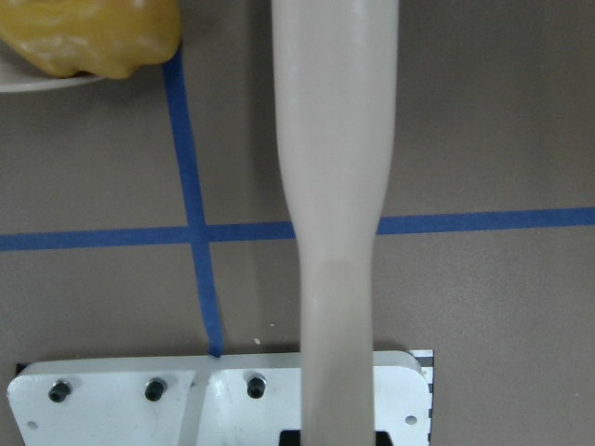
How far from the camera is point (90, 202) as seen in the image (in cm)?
23.4

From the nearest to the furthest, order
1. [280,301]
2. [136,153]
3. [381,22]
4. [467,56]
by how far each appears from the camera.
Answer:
[381,22] < [467,56] < [136,153] < [280,301]

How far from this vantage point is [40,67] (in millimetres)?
191

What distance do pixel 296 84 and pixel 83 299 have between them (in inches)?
8.07

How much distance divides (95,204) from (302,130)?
0.530 feet

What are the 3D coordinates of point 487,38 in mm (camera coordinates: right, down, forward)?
(87, -84, 197)

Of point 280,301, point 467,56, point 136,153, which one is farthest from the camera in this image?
point 280,301

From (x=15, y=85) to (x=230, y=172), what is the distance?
101 millimetres

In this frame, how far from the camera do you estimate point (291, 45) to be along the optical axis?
0.393ft

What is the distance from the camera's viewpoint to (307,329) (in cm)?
12.5

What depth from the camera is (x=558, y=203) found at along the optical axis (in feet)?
0.727

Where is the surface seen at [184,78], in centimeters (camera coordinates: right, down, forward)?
(-5.6, -7.0, 21.0)

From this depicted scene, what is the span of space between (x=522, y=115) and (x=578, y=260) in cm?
8.7

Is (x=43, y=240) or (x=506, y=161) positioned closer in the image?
(x=506, y=161)

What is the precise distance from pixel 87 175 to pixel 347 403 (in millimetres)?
183

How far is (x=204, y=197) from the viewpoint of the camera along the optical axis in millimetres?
230

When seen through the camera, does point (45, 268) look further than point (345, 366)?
Yes

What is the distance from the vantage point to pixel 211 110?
215 millimetres

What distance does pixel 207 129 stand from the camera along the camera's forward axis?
0.218m

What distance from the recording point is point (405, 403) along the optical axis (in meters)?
0.254

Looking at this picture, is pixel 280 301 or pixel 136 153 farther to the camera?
pixel 280 301

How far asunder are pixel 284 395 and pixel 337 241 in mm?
168

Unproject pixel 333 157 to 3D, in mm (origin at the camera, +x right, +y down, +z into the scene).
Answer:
(10, -18, 118)
